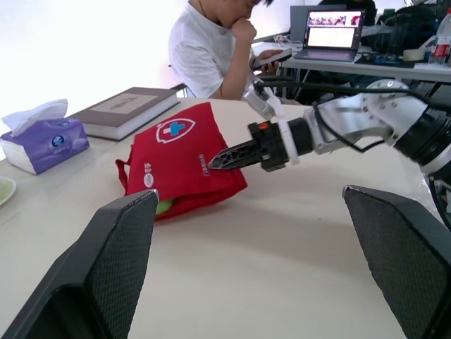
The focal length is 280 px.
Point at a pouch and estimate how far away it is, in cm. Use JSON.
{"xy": [176, 152], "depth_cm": 37.6}
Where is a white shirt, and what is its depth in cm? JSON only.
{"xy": [211, 49], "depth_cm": 98.6}
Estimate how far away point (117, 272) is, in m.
0.068
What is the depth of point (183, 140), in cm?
38.6
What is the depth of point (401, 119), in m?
0.297
